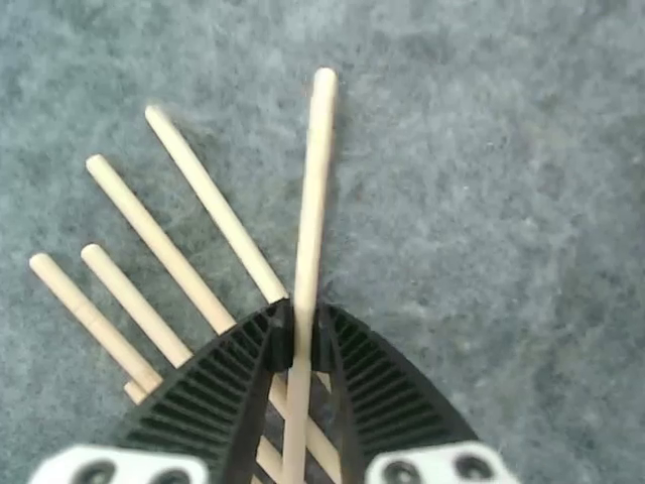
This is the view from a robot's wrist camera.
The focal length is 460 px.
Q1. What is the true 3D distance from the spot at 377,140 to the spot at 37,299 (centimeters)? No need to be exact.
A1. 12 centimeters

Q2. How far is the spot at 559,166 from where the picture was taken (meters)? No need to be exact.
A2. 0.12 meters

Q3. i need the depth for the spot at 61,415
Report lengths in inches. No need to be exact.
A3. 6 inches

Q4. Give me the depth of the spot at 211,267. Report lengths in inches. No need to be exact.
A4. 5 inches

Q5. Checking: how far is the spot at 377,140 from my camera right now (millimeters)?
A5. 131 millimeters

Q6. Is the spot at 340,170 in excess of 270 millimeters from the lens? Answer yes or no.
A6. No

